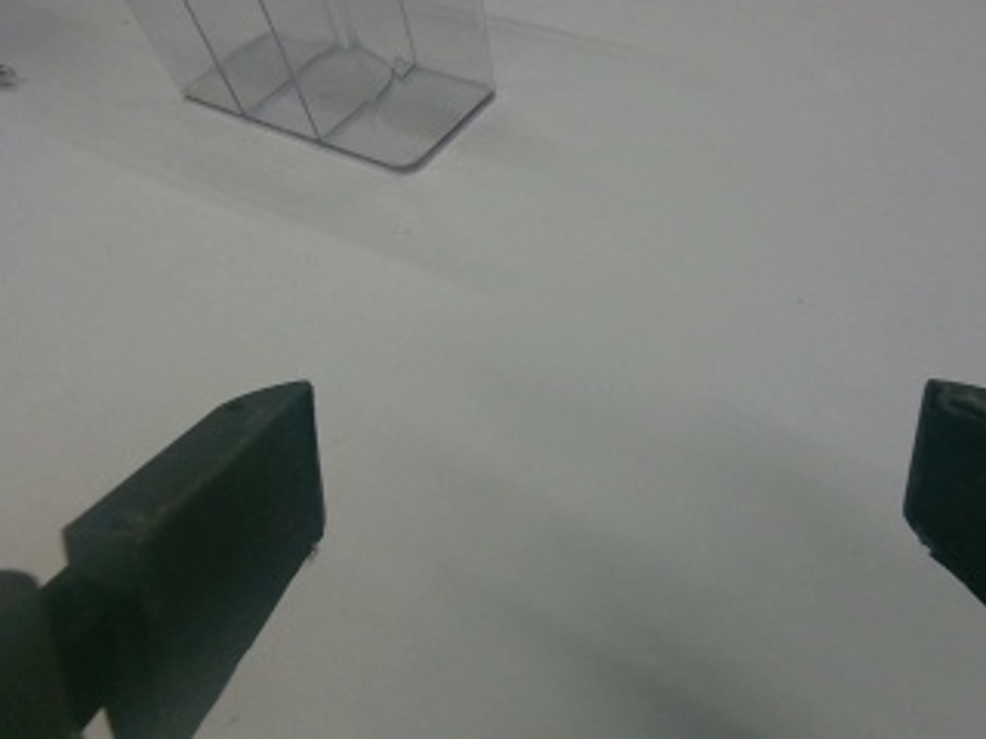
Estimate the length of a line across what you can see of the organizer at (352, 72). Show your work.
Physical size: about 13.1 cm
Opposite edges: (177, 84), (491, 84)
Size in pixels = 491 - 177 = 314 px
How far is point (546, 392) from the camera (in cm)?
17.8
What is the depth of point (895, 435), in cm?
16.2
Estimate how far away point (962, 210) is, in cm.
20.4
